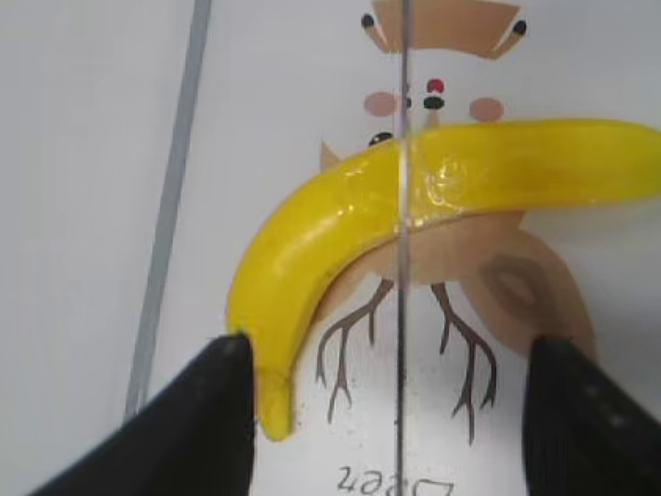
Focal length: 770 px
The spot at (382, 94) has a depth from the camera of 314 mm.
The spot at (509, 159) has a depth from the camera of 267 mm.
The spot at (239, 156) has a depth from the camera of 325 mm.
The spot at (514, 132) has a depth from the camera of 271 mm.
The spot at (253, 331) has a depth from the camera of 287 mm.
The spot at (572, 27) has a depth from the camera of 300 mm.
